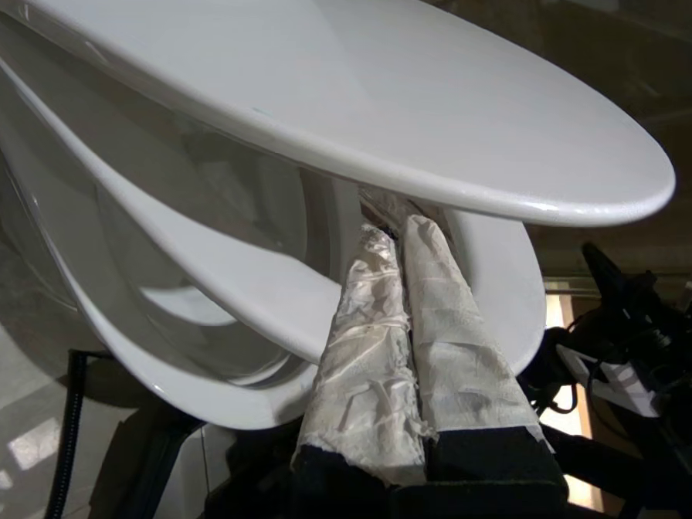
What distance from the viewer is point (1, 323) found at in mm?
760

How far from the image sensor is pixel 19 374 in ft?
2.526

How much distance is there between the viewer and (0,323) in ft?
2.489

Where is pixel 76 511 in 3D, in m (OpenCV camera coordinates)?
(-0.439, 0.412, 0.810)

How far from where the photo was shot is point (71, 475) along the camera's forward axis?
808 mm

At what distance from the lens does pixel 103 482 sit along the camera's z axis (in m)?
0.838

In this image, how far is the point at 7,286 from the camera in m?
0.768

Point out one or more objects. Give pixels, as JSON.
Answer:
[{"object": "lid", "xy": [350, 96]}]

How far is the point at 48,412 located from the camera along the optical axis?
792 millimetres

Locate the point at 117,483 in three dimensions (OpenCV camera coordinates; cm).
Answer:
(-39.2, 38.3, 85.1)

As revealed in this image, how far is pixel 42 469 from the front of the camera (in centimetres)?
78.1
